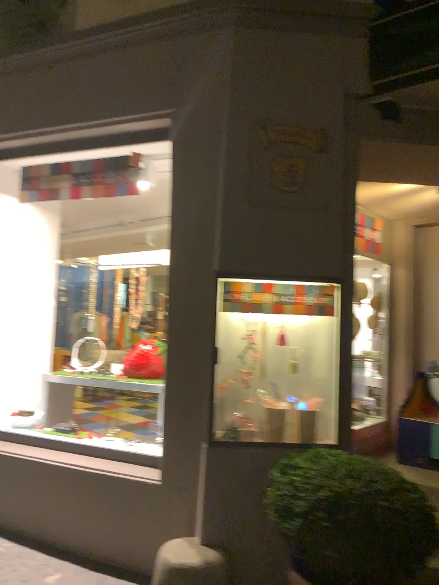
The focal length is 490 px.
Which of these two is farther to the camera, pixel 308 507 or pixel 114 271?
pixel 114 271

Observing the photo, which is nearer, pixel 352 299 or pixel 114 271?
pixel 352 299

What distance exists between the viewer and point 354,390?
3135mm

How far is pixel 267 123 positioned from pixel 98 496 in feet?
8.47

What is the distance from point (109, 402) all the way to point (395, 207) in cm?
313

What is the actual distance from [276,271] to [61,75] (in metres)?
2.18

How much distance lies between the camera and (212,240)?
2938 mm

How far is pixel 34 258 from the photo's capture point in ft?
13.8

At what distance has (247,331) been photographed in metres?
2.88

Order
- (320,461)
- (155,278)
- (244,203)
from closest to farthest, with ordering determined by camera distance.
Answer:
1. (320,461)
2. (244,203)
3. (155,278)

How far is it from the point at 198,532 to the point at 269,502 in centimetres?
56

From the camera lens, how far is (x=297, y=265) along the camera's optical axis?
281 cm

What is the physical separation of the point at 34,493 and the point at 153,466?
3.13ft

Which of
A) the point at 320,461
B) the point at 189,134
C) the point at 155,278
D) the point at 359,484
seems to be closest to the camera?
the point at 359,484

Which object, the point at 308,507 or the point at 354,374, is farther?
the point at 354,374

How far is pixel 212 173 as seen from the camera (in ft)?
9.76

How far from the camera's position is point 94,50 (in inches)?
134

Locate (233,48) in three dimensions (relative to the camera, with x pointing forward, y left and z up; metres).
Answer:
(2.96, -0.09, 1.45)

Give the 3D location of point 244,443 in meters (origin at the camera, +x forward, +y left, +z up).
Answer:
(2.71, -0.15, -0.88)

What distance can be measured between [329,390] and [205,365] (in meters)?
0.75

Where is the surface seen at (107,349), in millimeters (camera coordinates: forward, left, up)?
(4262, 973, -556)

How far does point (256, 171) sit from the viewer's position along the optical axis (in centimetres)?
286

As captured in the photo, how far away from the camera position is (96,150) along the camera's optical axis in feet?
11.8
